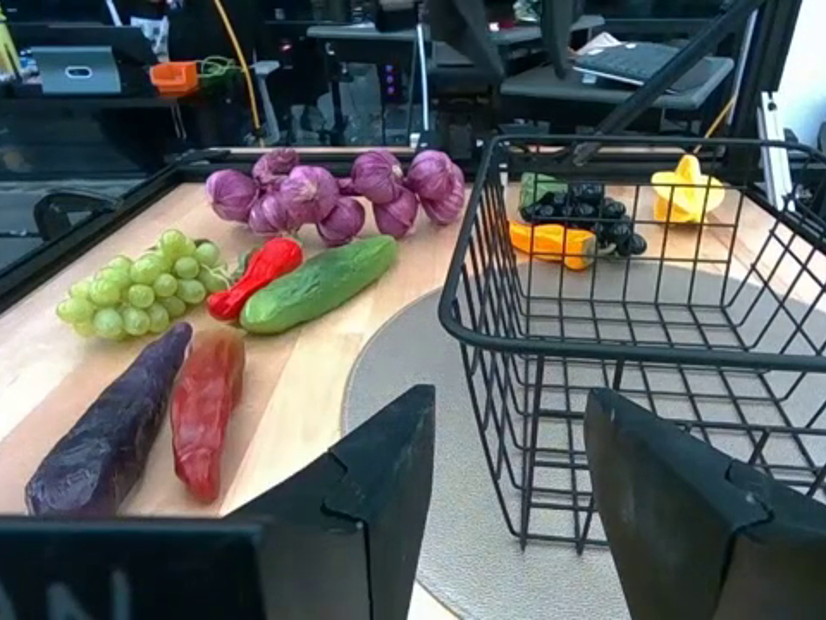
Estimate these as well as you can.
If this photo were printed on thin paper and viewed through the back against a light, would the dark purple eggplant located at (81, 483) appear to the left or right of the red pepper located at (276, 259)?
right
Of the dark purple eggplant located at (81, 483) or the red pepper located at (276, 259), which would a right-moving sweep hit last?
the red pepper
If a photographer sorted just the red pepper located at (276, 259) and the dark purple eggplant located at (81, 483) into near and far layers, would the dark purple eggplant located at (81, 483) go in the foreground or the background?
the foreground
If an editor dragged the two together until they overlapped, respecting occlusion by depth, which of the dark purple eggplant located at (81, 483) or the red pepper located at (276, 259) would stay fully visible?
the dark purple eggplant
